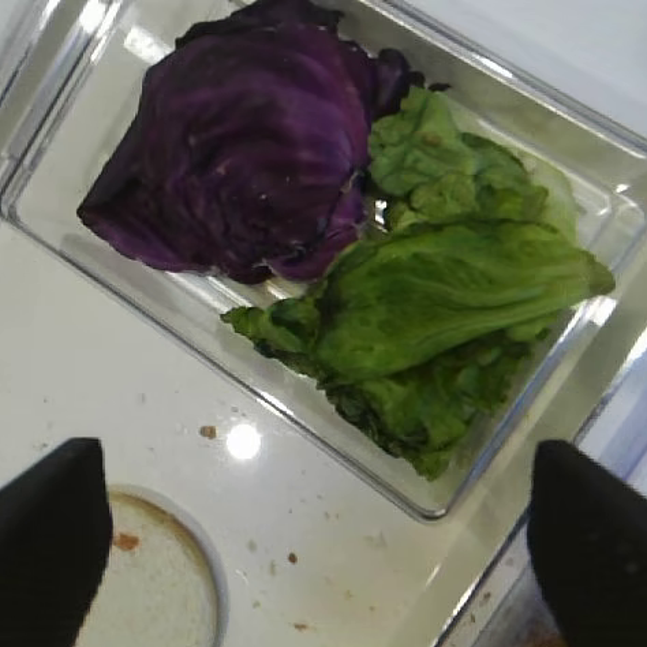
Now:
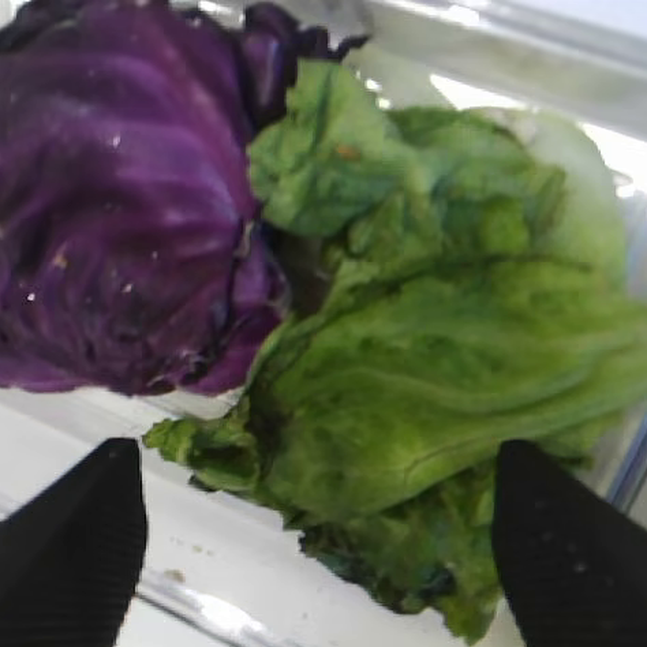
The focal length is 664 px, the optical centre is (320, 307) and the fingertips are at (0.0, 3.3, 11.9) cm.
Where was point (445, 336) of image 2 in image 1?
[464, 259]
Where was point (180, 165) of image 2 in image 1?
[325, 126]
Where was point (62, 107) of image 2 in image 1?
[262, 73]
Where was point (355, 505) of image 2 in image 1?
[376, 367]
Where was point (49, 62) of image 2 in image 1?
[258, 46]
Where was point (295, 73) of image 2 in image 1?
[408, 90]
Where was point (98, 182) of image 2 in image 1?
[269, 124]
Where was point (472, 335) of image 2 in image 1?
[480, 262]
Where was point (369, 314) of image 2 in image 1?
[420, 240]
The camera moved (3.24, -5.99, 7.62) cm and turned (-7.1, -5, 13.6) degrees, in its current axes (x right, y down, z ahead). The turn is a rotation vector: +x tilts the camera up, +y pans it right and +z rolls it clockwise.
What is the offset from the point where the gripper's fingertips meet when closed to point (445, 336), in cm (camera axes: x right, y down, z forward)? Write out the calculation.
Same point in image 1: (464, 259)
Lens distortion: small
Without the rotation = (464, 259) rotated by (7.1, 5, -13.6) degrees = (503, 133)
Parallax in y = 133 − 336 = -203 px
Pixels from centre = 133 − 307 = -174 px
Depth = (focal length × move down − pixels from centre × move ahead) ÷ parallax = (664 × (-5.99) − (-174) × 7.62) ÷ (-203) = (-3977.36 − (-1325.88)) ÷ (-203) = -2651.48 ÷ (-203) = 13.1 cm
Right of the camera = (x − centre x) × depth ÷ focal length = (445 − 320) × 13.1 ÷ 664 = 2.5 cm
Down from the camera = (y − centre y) × depth ÷ focal length = (336 − 307) × 13.1 ÷ 664 = 0.6 cm
From the fingertips = (right, down, depth) − fingertips = (2.5, 0.6, 13.1) − (0.0, 3.3, 11.9) = (2.5, -2.7, 1.2) cm
Between the fingers? no
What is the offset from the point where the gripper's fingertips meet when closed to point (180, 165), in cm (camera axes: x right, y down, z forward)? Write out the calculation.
Same point in image 1: (325, 126)
Lens distortion: small
Without the rotation = (325, 126) rotated by (7.1, 5, -13.6) degrees = (329, 32)
Parallax in x = 329 − 180 = 149 px
Pixels from centre = 329 − 320 = 9 px
Depth = (focal length × move right − pixels from centre × move ahead) ÷ parallax = (664 × 3.24 − 9 × 7.62) ÷ 149 = (2151.36 − 68.58) ÷ 149 = 2082.78 ÷ 149 = 14.0 cm
Right of the camera = (x − centre x) × depth ÷ focal length = (180 − 320) × 14.0 ÷ 664 = -3.0 cm
Down from the camera = (y − centre y) × depth ÷ focal length = (165 − 307) × 14.0 ÷ 664 = -3.0 cm
From the fingertips = (right, down, depth) − fingertips = (-3.0, -3.0, 14.0) − (0.0, 3.3, 11.9) = (-3.0, -6.3, 2.1) cm
Between the fingers? no
